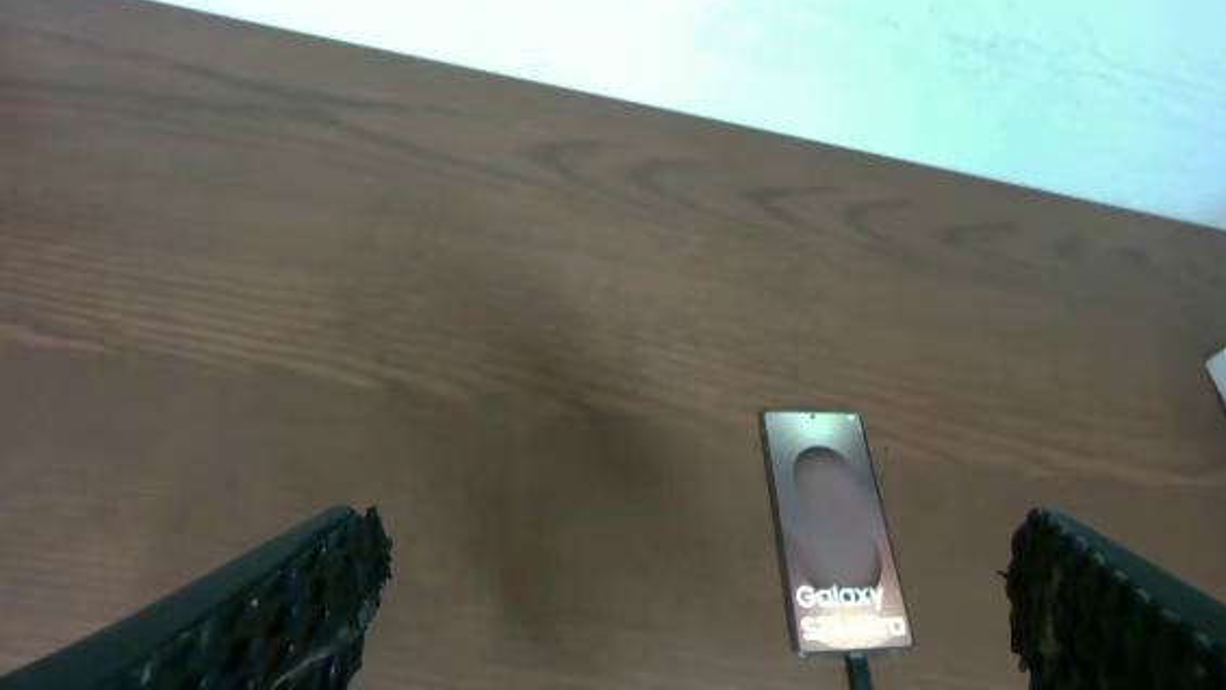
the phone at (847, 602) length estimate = 6.4 in.
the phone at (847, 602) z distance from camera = 17.5 in.
